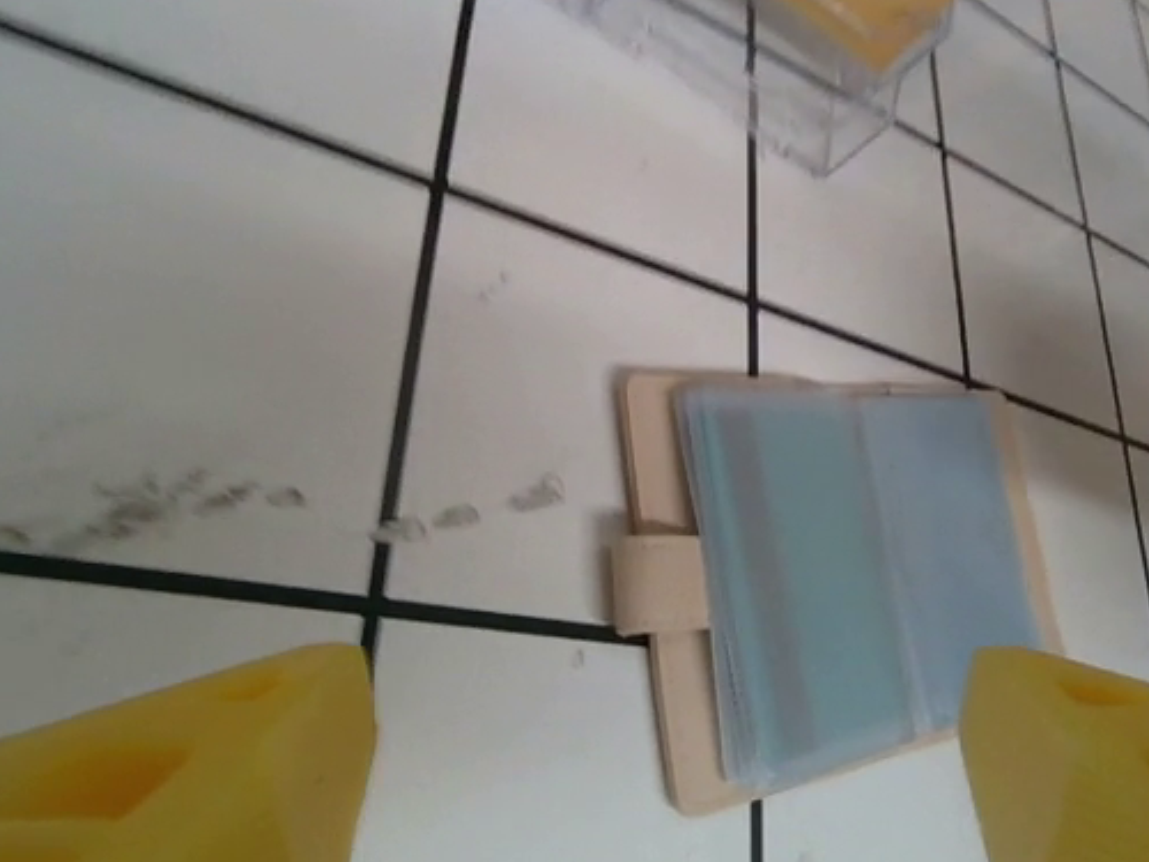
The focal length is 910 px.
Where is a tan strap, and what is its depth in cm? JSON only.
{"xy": [656, 568], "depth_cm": 21.0}
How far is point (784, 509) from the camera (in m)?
0.24
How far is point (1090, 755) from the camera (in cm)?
6.9
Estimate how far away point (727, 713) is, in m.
0.21
